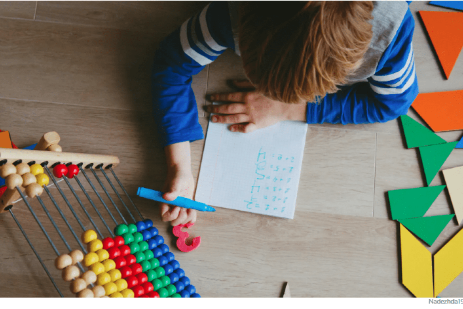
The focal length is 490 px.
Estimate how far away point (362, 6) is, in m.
0.623
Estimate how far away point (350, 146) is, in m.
0.898
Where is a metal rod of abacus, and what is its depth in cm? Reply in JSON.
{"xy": [36, 253], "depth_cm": 74.8}
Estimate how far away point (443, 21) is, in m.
0.921
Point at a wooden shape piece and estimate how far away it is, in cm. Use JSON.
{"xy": [416, 265], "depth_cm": 86.4}
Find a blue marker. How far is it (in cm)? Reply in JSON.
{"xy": [174, 202], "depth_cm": 82.1}
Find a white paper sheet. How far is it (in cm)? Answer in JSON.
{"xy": [252, 168], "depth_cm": 88.7}
